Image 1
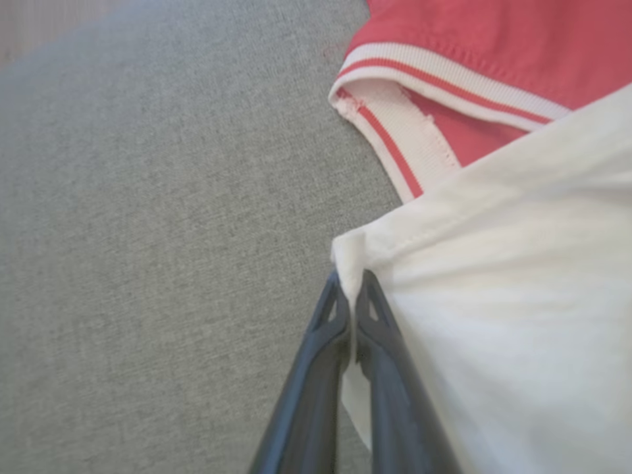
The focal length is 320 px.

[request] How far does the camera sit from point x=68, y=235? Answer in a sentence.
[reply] Seen from the camera, point x=68, y=235 lies at a depth of 135 mm.
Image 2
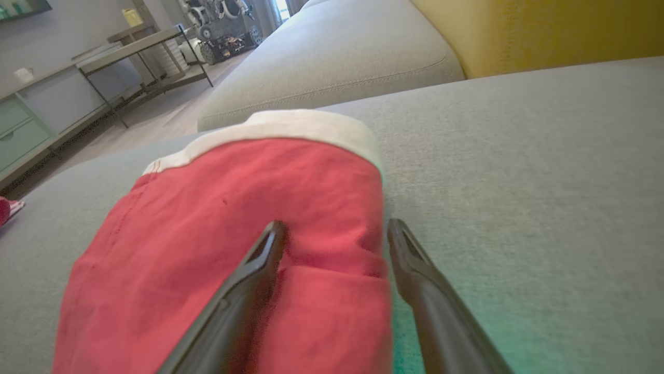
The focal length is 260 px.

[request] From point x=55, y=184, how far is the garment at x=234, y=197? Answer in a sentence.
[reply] The actual distance between point x=55, y=184 and the garment at x=234, y=197 is close to 459 mm.
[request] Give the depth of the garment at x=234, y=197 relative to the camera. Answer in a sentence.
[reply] From the look of it, the garment at x=234, y=197 is 107 mm from the camera.
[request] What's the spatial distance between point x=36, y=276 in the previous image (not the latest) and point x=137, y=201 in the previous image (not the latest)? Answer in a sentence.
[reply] The distance from point x=36, y=276 in the previous image (not the latest) to point x=137, y=201 in the previous image (not the latest) is 53 mm.
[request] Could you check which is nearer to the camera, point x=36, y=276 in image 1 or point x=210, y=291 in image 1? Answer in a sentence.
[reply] Of point x=36, y=276 in image 1 and point x=210, y=291 in image 1, the shallower in depth is point x=210, y=291 in image 1.
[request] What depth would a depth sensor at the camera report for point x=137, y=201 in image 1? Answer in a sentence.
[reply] The estimated depth of point x=137, y=201 in image 1 from the camera is 129 mm.
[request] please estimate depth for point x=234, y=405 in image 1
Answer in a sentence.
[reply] Measured from the camera, point x=234, y=405 in image 1 is 102 mm away.
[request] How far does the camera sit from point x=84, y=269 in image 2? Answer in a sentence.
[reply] The distance from the camera to point x=84, y=269 in image 2 is 122 mm.
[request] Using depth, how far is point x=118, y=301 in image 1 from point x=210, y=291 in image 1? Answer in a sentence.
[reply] Between point x=118, y=301 in image 1 and point x=210, y=291 in image 1, the distance is 37 mm.
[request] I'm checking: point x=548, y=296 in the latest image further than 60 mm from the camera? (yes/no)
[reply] Yes
